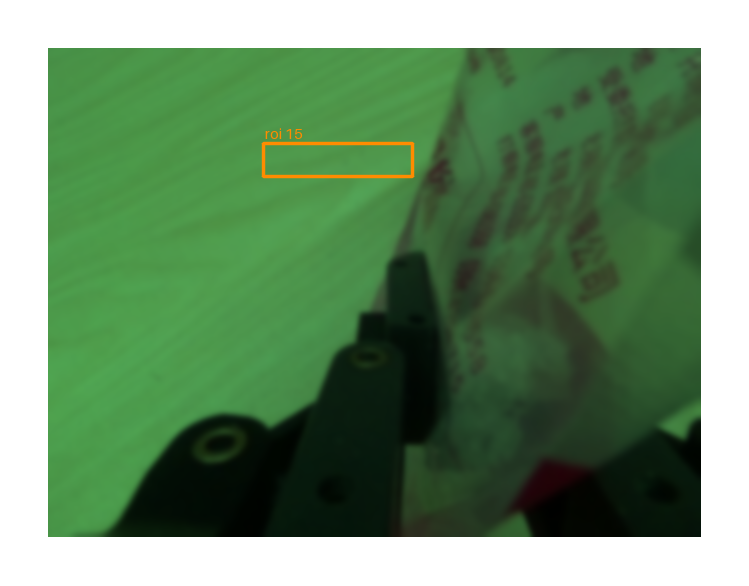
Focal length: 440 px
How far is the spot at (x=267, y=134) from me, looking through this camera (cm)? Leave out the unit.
18.4
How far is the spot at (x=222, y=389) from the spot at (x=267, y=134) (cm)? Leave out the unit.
10.6
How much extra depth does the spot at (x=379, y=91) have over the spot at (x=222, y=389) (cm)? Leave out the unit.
6.0
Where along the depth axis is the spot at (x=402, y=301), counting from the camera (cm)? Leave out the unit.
8.5
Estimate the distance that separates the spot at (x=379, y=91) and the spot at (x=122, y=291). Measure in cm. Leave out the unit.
12.9
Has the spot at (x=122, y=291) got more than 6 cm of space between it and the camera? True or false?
true
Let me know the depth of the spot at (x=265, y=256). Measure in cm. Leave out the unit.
15.5
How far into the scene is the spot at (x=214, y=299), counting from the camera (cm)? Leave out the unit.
14.8
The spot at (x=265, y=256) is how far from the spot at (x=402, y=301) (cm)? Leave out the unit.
8.3
